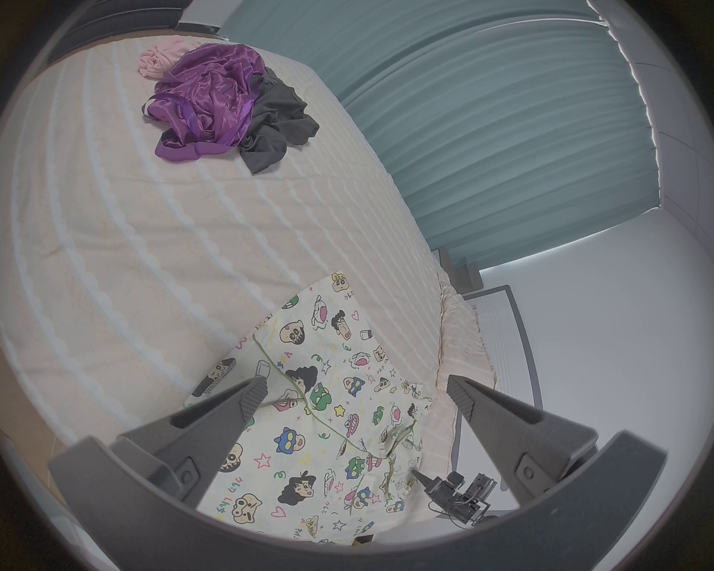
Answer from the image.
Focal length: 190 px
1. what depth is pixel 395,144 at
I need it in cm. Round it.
Close to 114cm.
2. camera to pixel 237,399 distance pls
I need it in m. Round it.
0.07m.
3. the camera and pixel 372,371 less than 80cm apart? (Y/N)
Y
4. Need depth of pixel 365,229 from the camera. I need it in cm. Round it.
I'd say 58cm.
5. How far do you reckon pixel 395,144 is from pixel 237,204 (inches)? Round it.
Around 51in, point to point.
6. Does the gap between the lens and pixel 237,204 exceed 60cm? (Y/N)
N
